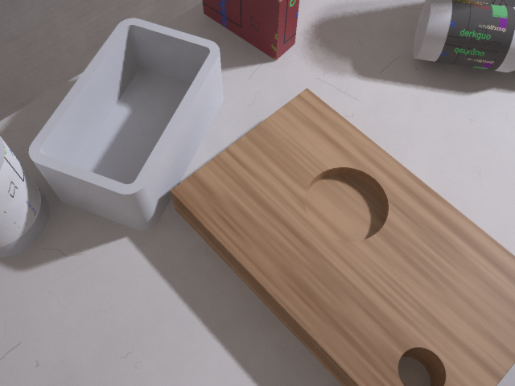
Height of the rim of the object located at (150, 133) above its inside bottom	4 centimetres
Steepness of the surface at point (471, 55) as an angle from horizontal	86 deg
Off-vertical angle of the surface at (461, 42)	27 deg
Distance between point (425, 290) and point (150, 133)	21 centimetres
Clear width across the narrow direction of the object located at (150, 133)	6 centimetres
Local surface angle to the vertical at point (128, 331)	90 deg
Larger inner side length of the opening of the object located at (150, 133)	11 centimetres
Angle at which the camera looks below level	62 deg
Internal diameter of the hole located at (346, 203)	5 centimetres
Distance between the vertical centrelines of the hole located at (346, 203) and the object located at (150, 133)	15 centimetres
